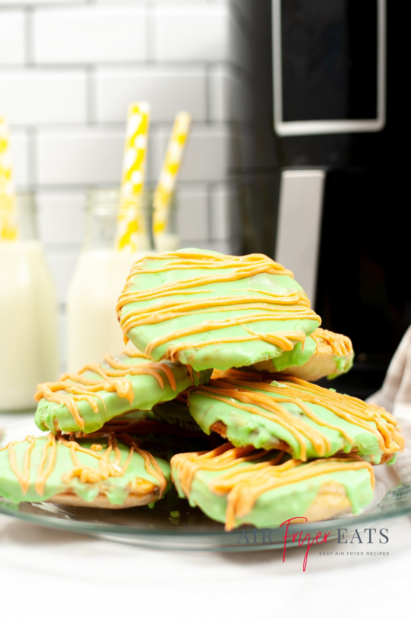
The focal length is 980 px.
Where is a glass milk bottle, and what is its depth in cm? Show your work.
Pixel: (102, 278)
Opposite edges: (77, 370), (118, 192)
Apparent size = √((118 - 77)² + (370 - 192)²) = 183 px
Real size ≈ 10.2 cm
Distance from the camera = focal length × real size / apparent size = 980 × 10.2 / 183 = 54.6 cm
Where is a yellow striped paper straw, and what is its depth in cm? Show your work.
Pixel: (133, 180)
Opposite edges: (129, 251), (138, 102)
Apparent size = √((138 - 129)² + (251 - 102)²) = 149 px
Real size ≈ 8.4 cm
Distance from the camera = focal length × real size / apparent size = 980 × 8.4 / 149 = 55.2 cm
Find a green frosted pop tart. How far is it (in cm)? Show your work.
Pixel: (294, 418)
Opposite edges: (188, 397), (403, 438)
Apparent size = √((403 - 188)² + (438 - 397)²) = 219 px
Real size ≈ 8.7 cm
Distance from the camera = focal length × real size / apparent size = 980 × 8.7 / 219 = 38.9 cm
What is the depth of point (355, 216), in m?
0.545
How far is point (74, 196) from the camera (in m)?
0.720
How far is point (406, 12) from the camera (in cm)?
52.6
